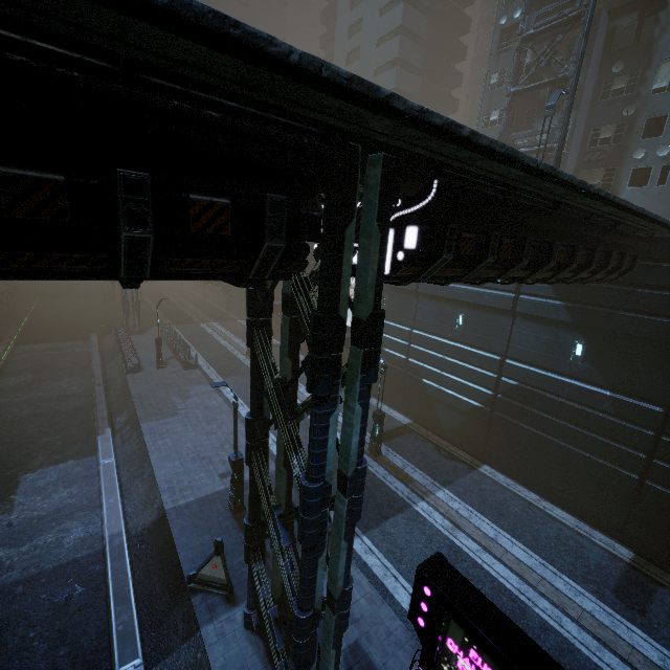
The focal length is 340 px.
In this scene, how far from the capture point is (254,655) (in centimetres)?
894

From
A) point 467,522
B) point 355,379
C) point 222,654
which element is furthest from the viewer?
point 467,522

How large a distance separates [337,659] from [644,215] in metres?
13.4

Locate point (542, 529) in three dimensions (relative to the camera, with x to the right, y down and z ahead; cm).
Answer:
(865, 808, 1394)

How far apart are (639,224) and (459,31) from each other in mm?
48053

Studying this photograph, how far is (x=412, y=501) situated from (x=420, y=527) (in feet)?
4.49

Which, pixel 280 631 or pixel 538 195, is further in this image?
pixel 280 631

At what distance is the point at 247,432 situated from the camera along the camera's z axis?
7.86m

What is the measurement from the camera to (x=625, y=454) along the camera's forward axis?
13.0 meters

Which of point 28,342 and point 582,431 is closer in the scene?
point 582,431

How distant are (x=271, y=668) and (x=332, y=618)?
334 centimetres

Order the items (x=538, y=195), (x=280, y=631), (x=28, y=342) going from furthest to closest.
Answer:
1. (x=28, y=342)
2. (x=280, y=631)
3. (x=538, y=195)

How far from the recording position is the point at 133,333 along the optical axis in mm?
35531

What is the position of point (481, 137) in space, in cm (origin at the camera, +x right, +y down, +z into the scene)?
(174, -234, 398)

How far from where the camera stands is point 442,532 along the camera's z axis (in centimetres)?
1338

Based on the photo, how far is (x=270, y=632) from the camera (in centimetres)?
807

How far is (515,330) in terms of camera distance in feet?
53.0

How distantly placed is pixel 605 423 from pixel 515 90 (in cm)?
2564

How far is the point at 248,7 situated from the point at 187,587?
76489 mm

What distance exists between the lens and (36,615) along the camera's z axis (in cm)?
1043

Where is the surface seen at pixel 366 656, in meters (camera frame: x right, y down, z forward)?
(0.87, 8.75, 9.11)

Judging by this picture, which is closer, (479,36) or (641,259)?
(641,259)

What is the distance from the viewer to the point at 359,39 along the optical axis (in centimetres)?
4219
